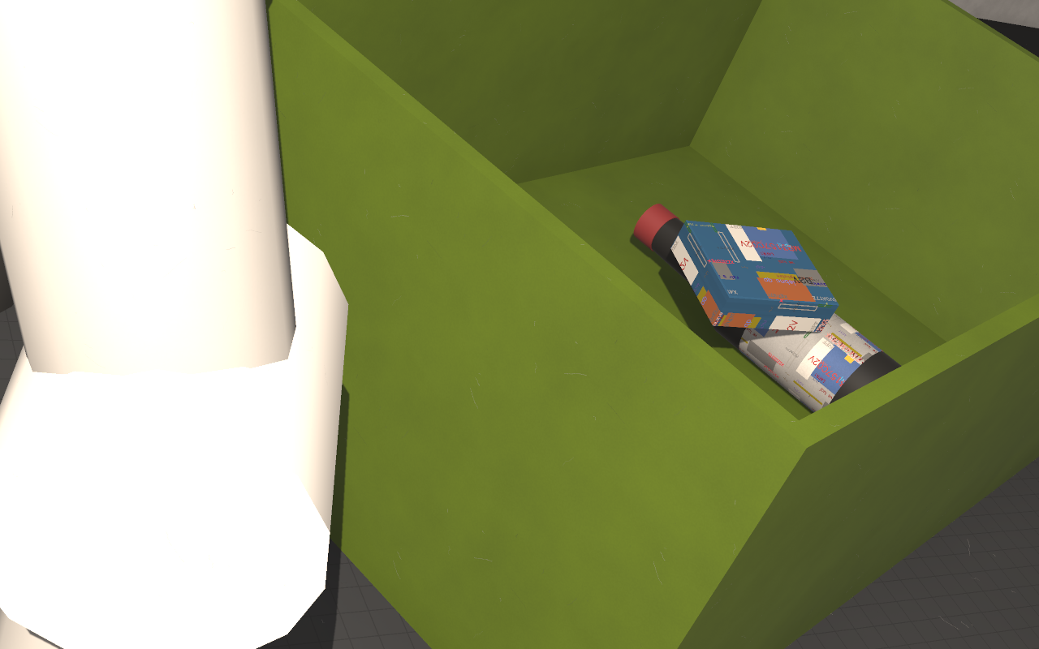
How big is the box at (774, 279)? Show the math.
Actual size ≈ 9.3 cm
Edges: (684, 271), (826, 285)
Size in pixels = sqrt((826 - 684)^2 + (285 - 271)^2) = 143 px
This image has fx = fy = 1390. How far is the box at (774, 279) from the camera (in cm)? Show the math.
Distance from the camera = focal length * actual size / size in pixels = 1390 * 9.3 / 143 = 90.4 cm
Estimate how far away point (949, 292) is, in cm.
107.8
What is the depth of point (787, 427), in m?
0.501
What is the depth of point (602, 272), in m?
0.540
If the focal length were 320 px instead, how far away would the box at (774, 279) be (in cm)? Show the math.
Distance from the camera = focal length * actual size / size in pixels = 320 * 9.3 / 143 = 20.8 cm
